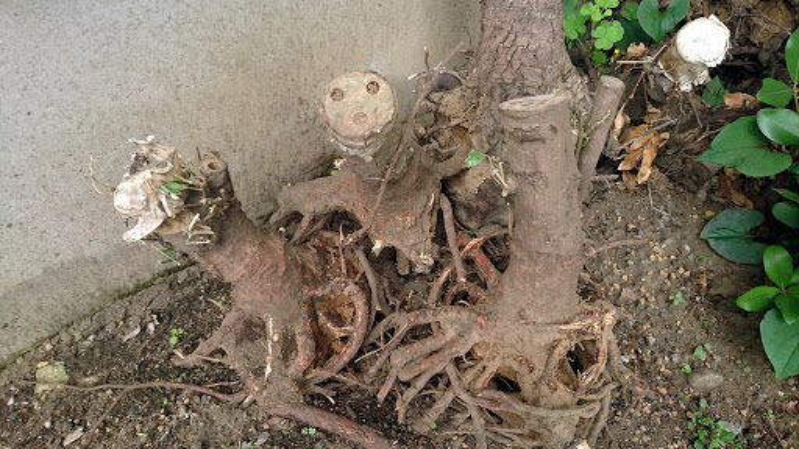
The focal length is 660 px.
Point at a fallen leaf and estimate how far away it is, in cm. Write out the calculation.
Position in the image: (648, 158)
Opposite edges: (640, 183), (656, 134)
Apparent size = √((656 - 640)² + (183 - 134)²) = 52 px
Actual size ≈ 6.6 cm
Distance = focal length × actual size / apparent size = 660 × 6.6 / 52 = 83.8 cm
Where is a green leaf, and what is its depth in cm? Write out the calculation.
Position in the image: (746, 150)
Opposite edges: (713, 139), (790, 166)
Apparent size = √((790 - 713)² + (166 - 139)²) = 82 px
Actual size ≈ 9.3 cm
Distance = focal length × actual size / apparent size = 660 × 9.3 / 82 = 74.9 cm
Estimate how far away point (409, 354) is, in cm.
69.1
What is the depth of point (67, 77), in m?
0.641
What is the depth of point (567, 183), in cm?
57.1
